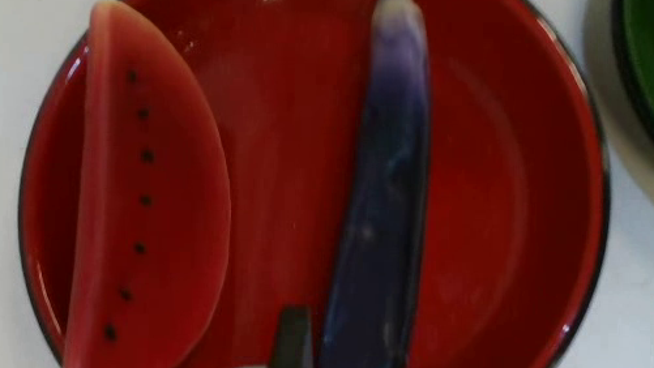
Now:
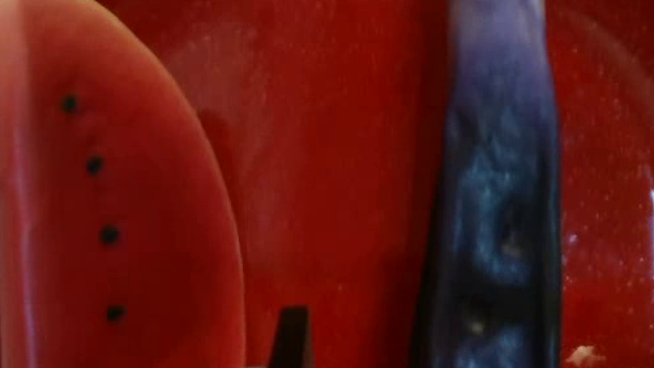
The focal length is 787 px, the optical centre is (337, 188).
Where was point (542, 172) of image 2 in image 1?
[419, 144]
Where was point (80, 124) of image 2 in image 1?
[137, 88]
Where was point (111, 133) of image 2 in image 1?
[154, 98]
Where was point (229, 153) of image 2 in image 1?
[229, 137]
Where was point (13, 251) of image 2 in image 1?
[92, 149]
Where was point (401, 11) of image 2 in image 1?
[349, 52]
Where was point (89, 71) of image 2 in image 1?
[145, 60]
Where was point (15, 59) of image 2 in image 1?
[104, 45]
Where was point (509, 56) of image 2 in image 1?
[403, 73]
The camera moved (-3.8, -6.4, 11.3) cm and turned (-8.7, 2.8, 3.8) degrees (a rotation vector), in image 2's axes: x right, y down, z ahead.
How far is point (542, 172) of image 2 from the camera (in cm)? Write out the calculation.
Match in image 1: (419, 144)
Lens distortion: small
With the camera's turn undone = (419, 144) rotated by (8.7, -2.8, -3.8) degrees = (374, 18)
Shift in x = 374 - 542 = -168 px
Pixels from centre = 374 - 337 = 37 px
Depth = (focal length · move right - pixels from centre · move ahead) / shift = (787 · (-3.8) - 37 · 11.3) / (-168) = (-2990.6 - 418.1) / (-168) = -3408.7 / (-168) = 20.3 cm
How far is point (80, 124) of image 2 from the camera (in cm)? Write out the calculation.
Match in image 1: (137, 88)
Lens distortion: small
With the camera's turn undone = (137, 88) rotated by (8.7, -2.8, -3.8) degrees = (78, -23)
Shift in y = -23 - 124 = -147 px
Pixels from centre = -23 - 188 = -211 px
Depth = (focal length · move down - pixels from centre · move ahead) / shift = (787 · (-6.4) - (-211) · 11.3) / (-147) = (-5036.8 - (-2384.3)) / (-147) = -2652.5 / (-147) = 18.0 cm
